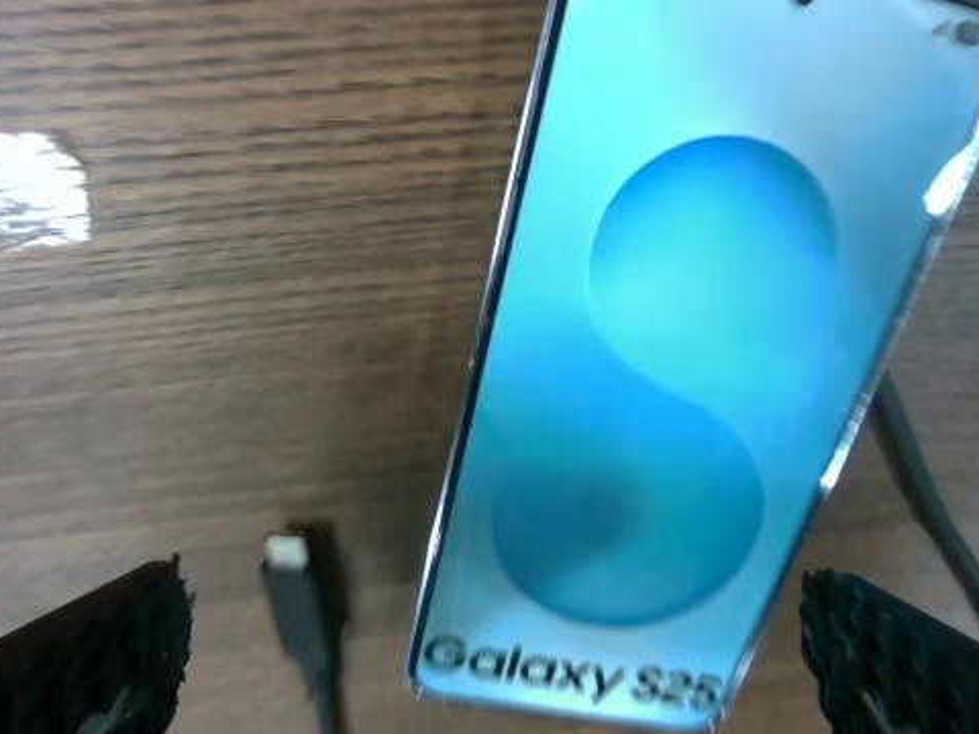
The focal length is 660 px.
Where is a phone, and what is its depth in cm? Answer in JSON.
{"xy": [755, 133], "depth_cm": 9.9}
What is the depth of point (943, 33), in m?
0.10
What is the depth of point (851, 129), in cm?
9.9
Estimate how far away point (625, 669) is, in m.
0.14
